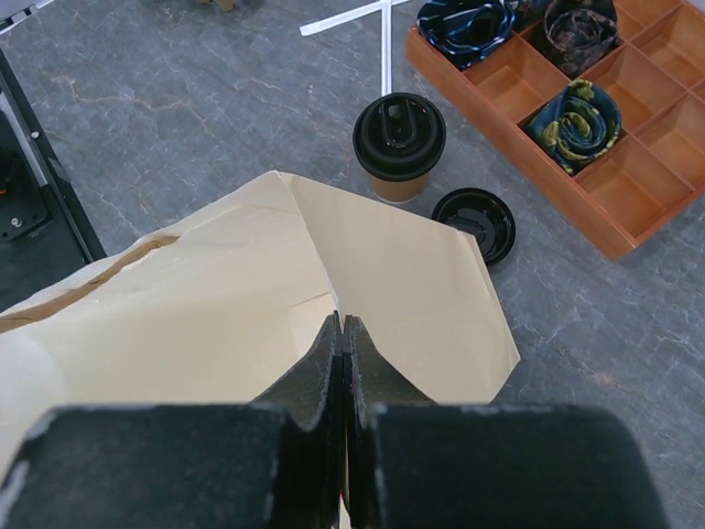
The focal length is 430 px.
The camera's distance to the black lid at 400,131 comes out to 40.2 centimetres.
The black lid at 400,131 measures 8.5 centimetres across.
